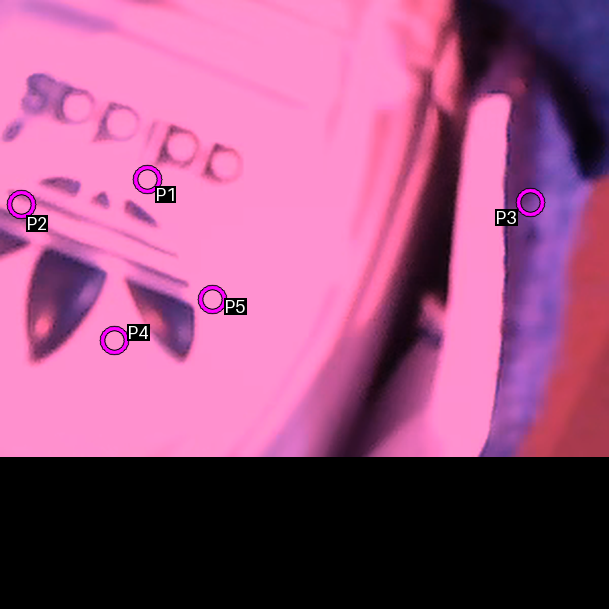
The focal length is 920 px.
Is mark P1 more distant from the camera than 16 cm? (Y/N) N
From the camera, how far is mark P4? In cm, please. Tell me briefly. Roughly 7.5 cm from the viewpoint.
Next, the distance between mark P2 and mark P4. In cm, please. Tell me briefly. approx 1.4 cm
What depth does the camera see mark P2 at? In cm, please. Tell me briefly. Close to 7.7 cm.
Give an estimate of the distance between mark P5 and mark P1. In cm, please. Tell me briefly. About 1.2 cm, straight-line.
